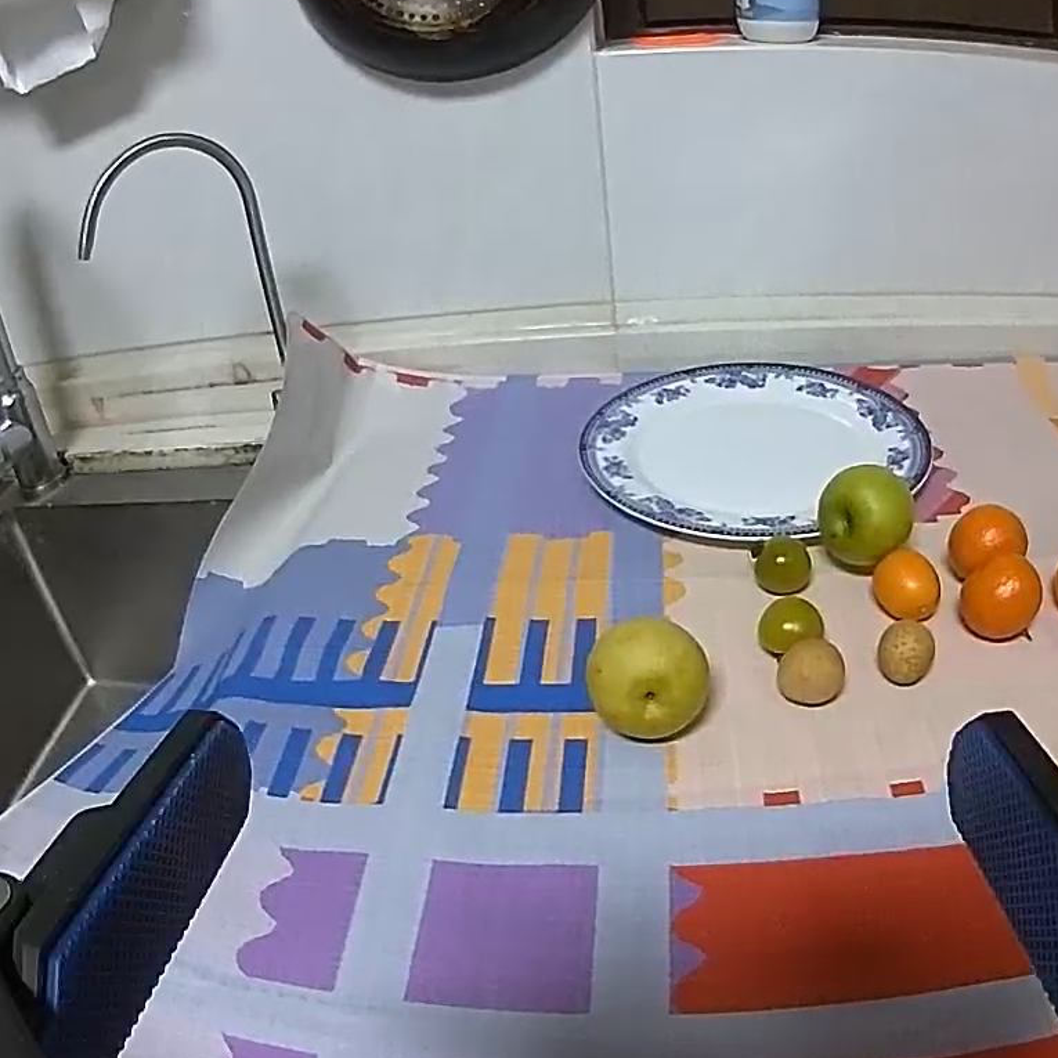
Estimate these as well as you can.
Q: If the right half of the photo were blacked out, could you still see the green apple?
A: No.
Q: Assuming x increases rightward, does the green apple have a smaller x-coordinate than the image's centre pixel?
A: No.
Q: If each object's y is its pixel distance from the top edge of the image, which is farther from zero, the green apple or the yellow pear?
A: The yellow pear.
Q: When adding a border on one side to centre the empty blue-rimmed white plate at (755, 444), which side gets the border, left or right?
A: Right.
